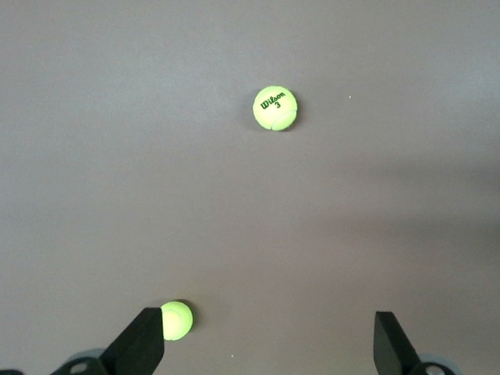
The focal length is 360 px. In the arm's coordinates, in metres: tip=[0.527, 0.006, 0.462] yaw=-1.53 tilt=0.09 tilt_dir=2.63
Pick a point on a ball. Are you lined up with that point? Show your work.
Ball: at (275, 104)
Spot straight below the gripper: (298, 187)
Offset right in the image: about -0.029 m
Offset up in the image: about 0.136 m
Image right, in the arm's axes = (cos(yaw), sin(yaw)) = (cos(-1.53), sin(-1.53)) = (0.041, -0.999)
Image up, in the arm's axes = (-sin(yaw), cos(yaw)) = (0.999, 0.041)
Move = offset right * image right + offset up * image up = -0.029 * (0.041, -0.999) + 0.136 * (0.999, 0.041) = (0.135, 0.035) m
New position = tip + move = (0.527, 0.006) + (0.135, 0.035) = (0.662, 0.041) m
Length of the move = sqrt(0.135^2 + 0.035^2) = 0.139 m
Lined up (within 0.02 m)? 0.139 >= 0.02, so no
